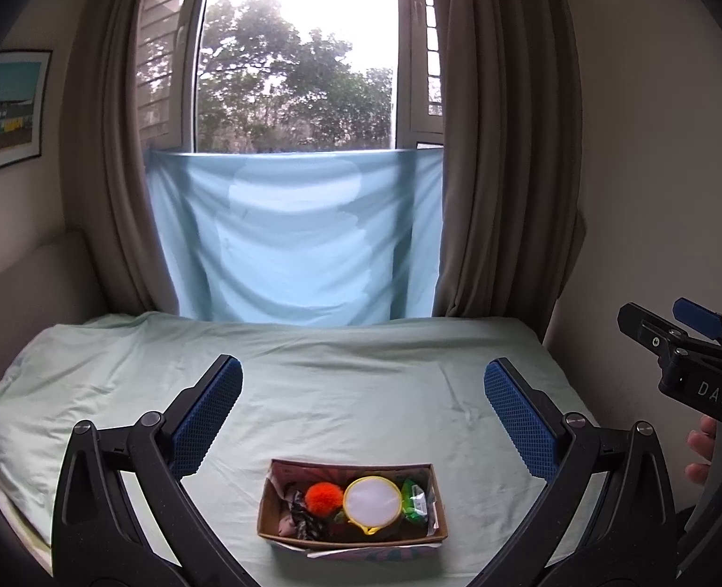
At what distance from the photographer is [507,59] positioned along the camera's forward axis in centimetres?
59.1

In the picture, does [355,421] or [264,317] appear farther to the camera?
[264,317]

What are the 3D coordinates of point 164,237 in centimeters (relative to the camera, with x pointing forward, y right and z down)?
(95.0, -80.1, -22.0)

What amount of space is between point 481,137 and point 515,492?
3.001 ft

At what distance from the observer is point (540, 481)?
1.385 ft

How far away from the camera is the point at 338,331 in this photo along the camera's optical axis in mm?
872

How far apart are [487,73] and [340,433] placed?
1.049 meters

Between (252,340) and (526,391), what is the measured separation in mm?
868

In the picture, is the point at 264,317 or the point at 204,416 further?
the point at 264,317

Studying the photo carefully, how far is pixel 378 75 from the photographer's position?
803 mm

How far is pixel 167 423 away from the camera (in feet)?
0.220

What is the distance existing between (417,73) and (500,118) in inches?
14.21

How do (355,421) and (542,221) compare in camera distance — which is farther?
(542,221)

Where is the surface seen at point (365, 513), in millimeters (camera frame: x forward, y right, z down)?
(372, 8, 367)

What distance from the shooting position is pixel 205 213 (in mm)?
947

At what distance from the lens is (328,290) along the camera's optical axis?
1.127 m

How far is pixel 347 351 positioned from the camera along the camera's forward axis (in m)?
0.813
